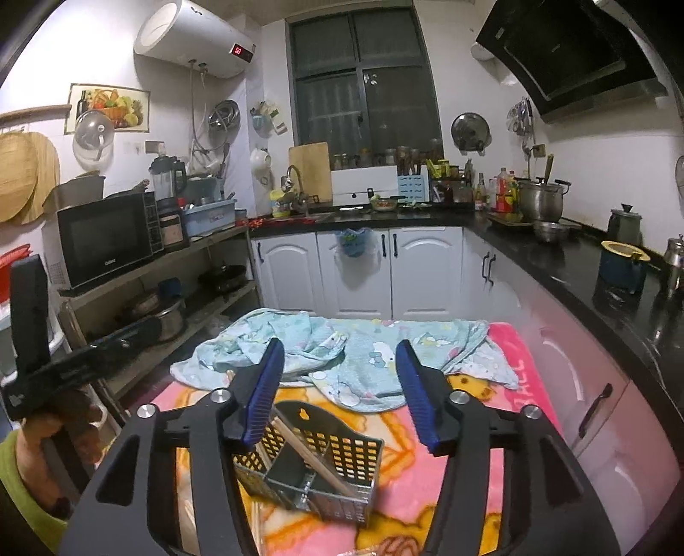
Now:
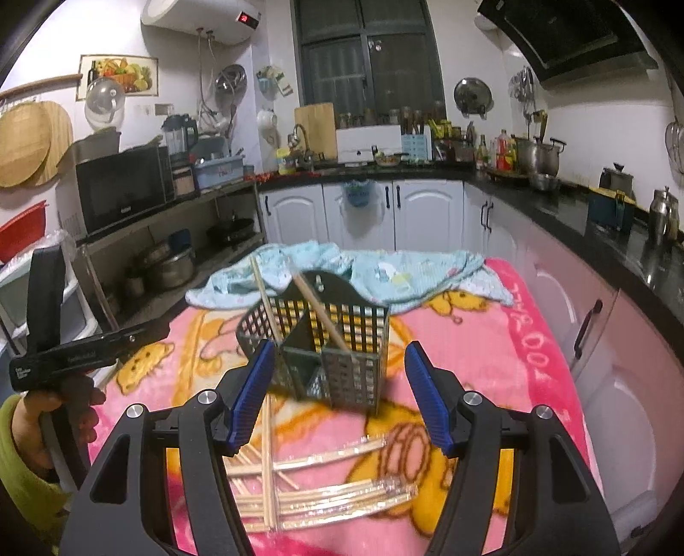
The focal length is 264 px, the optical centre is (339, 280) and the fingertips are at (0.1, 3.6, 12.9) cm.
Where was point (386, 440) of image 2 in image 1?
[376, 551]
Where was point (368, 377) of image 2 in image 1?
[359, 498]
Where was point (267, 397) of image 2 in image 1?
[256, 504]
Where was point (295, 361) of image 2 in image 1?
[281, 487]
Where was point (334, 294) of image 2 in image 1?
[320, 424]
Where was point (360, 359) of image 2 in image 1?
[351, 487]
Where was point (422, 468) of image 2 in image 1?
out of view
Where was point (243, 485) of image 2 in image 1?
out of view
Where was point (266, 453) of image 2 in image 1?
out of view
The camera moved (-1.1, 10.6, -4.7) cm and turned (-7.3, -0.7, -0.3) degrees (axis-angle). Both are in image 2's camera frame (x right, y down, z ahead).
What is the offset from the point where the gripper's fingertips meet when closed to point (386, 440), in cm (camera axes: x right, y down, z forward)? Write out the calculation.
In image 1: (376, 551)
Lens distortion: too large to triangulate
Depth by eye ≈ 26.2 cm
Right of the camera ≈ 5.4 cm
Down from the camera ≈ 18.5 cm
Offset = (right, down, depth) − fingertips = (5.4, 18.5, 26.2) − (0.1, 3.6, 12.9) = (5.3, 14.9, 13.3) cm
Between the fingers? no
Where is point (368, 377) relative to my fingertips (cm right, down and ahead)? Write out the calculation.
In image 1: (359, 498)
Lens distortion: too large to triangulate
Depth by eye ≈ 26.6 cm
Right of the camera ≈ 3.1 cm
Down from the camera ≈ 10.2 cm
Offset = (right, down, depth) − fingertips = (3.1, 10.2, 26.6) − (0.1, 3.6, 12.9) = (3.0, 6.6, 13.7) cm
Between the fingers? no
